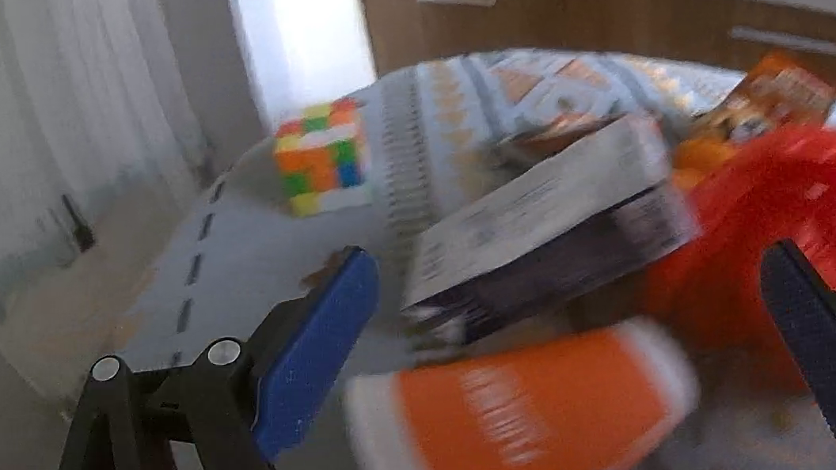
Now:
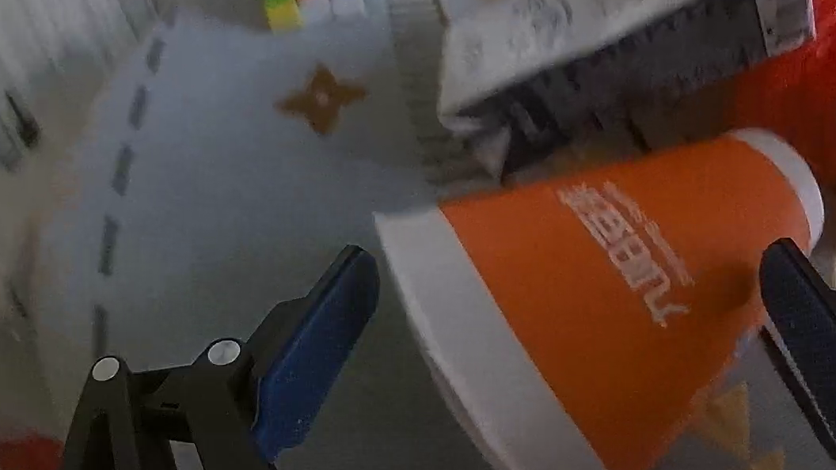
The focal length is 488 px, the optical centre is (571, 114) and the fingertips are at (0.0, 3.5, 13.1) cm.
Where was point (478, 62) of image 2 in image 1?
[434, 265]
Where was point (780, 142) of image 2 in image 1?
[657, 333]
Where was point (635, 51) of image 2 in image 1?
[542, 262]
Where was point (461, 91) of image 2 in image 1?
[417, 288]
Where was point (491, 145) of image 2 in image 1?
[447, 326]
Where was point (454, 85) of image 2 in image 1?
[414, 282]
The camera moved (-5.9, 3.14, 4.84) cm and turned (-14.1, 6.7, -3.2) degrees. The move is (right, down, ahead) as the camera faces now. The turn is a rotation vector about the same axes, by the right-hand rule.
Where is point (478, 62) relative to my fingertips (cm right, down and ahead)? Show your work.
Match in image 1: (434, 265)
Lens distortion: too large to triangulate
Depth by eye ≈ 16.7 cm
Right of the camera = (x − centre x) × depth / focal length = (478 − 571) × 16.7 / 488 = -3.2 cm
Down from the camera = (y − centre y) × depth / focal length = (62 − 114) × 16.7 / 488 = -1.8 cm
Offset = (right, down, depth) − fingertips = (-3.2, -1.8, 16.7) − (0.0, 3.5, 13.1) = (-3.2, -5.3, 3.6) cm
If I closed now, would that point be between the fingertips? no
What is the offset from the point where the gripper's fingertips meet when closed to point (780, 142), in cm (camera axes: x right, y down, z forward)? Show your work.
Match in image 1: (657, 333)
Lens distortion: noticeable, but triangulation still works here
Corrected for the turn = (657, 333) rotated by (14.1, -6.7, 3.2) degrees = (587, 201)
Parallax in x = 587 − 780 = -193 px
Pixels from centre = 587 − 571 = 16 px
Depth = (focal length × move right − pixels from centre × move ahead) / parallax = (488 × (-5.9) − 16 × 4.84) / (-193) = (-2879.2 − 77.44) / (-193) = -2956.64 / (-193) = 15.3 cm
Right of the camera ≈ 7.0 cm
Down from the camera ≈ 0.9 cm
Offset = (right, down, depth) − fingertips = (7.0, 0.9, 15.3) − (0.0, 3.5, 13.1) = (7.0, -2.6, 2.2) cm
If I closed now, would that point be between the fingertips? no
